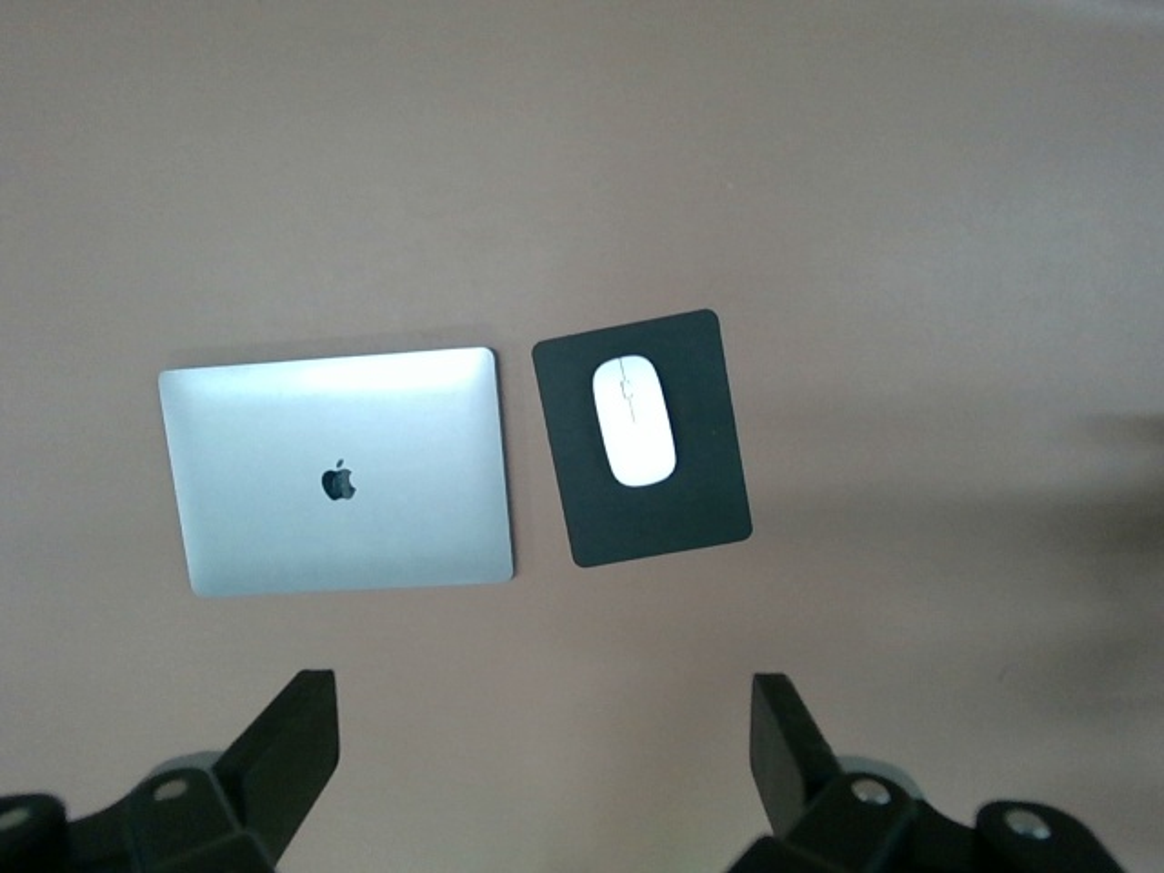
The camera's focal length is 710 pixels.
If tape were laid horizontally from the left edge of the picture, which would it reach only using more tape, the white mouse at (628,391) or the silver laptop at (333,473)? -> The white mouse
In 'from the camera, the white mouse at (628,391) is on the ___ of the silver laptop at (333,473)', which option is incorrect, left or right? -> Left
